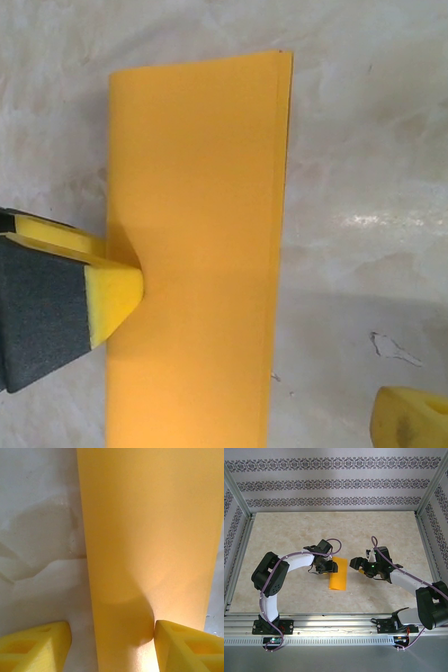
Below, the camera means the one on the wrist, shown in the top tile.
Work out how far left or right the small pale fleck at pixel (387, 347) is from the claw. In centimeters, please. right 7
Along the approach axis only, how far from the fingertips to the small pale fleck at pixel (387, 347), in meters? 0.04
